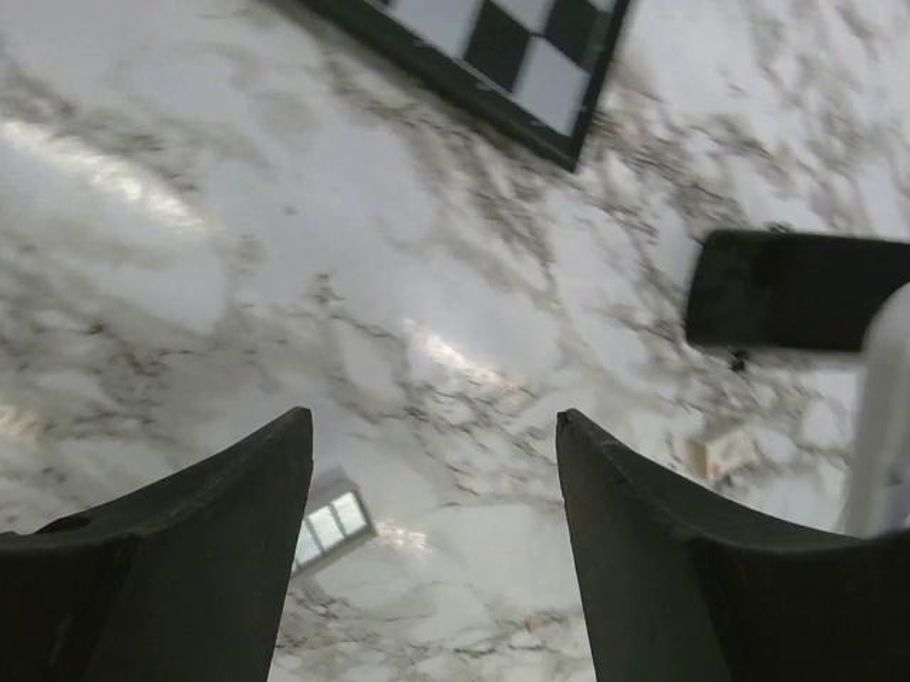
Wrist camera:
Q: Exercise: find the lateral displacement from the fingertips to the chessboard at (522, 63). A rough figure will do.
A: Right: 4 centimetres.
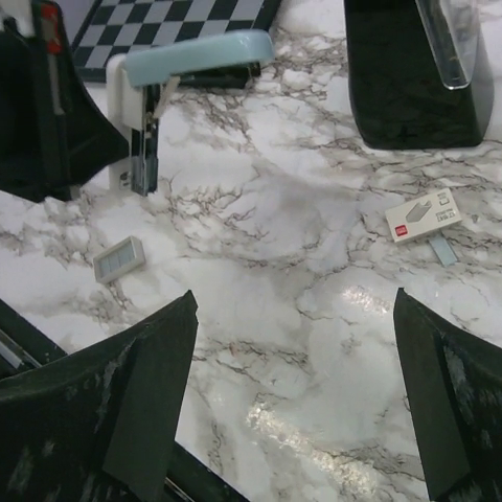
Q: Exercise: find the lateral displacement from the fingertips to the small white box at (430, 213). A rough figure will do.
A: Right: 10 centimetres.
